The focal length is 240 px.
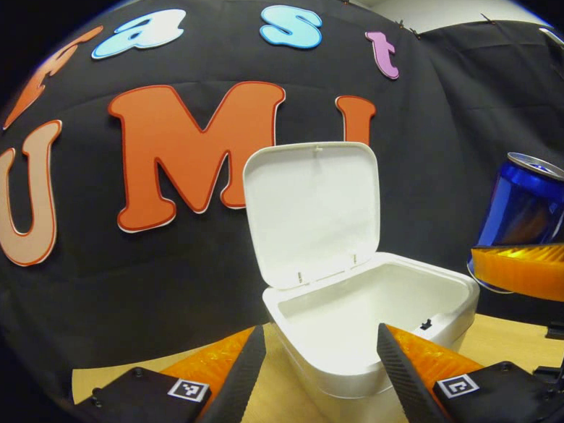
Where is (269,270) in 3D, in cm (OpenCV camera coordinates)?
(-1.7, 8.3, 27.9)

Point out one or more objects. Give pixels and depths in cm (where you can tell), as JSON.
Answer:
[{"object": "white garbage bin", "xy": [372, 327], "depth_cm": 31.9}, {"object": "blue pop can", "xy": [523, 208]}]

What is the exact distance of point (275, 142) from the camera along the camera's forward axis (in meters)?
0.499

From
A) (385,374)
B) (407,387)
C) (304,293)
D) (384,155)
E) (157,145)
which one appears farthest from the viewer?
(384,155)

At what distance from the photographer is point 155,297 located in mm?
416

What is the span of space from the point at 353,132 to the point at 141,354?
903 millimetres

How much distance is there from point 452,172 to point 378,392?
1.048m

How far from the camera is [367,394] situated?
0.383 feet

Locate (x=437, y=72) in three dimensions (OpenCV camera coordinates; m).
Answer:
(0.716, -0.823, 0.752)

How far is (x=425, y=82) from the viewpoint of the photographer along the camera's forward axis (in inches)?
28.97

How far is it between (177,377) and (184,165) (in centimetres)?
41.0

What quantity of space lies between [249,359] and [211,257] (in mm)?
393

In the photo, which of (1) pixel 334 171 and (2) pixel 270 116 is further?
(2) pixel 270 116

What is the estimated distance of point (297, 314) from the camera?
27.1 centimetres

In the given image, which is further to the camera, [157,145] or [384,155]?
[384,155]

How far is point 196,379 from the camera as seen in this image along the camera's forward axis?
2.84 inches

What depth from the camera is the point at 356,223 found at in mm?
325

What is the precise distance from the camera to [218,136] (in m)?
0.431
